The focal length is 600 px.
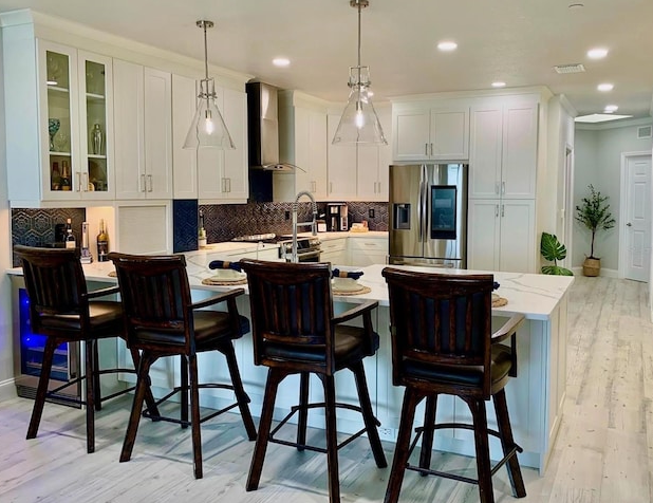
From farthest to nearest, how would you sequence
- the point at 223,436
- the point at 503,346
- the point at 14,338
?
the point at 14,338
the point at 223,436
the point at 503,346

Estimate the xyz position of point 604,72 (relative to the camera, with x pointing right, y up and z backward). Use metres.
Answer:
(2.46, 1.58, -5.31)

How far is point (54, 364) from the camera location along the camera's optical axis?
12.7ft

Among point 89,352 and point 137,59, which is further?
point 137,59

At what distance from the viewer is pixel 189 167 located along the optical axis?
5030 millimetres

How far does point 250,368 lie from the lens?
361 centimetres

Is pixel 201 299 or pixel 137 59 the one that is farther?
pixel 137 59

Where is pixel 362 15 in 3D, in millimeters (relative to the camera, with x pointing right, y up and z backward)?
(222, 1441, -3672)

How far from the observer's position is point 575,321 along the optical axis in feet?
21.0

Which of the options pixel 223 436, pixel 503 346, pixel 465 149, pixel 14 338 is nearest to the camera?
pixel 503 346

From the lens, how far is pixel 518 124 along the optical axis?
6163 mm

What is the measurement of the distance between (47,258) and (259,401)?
1438mm

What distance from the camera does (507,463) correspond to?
8.72 feet

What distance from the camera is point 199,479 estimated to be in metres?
2.84

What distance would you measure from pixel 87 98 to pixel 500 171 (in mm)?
4068

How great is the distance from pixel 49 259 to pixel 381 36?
256 cm

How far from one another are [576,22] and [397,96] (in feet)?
9.61

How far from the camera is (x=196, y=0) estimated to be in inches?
135

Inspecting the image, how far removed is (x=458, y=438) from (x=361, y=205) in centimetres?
490

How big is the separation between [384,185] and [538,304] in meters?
4.49

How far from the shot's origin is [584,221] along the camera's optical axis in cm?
987

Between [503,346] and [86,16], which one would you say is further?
[86,16]

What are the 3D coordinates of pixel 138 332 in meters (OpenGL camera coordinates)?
(-0.90, -0.39, -2.91)
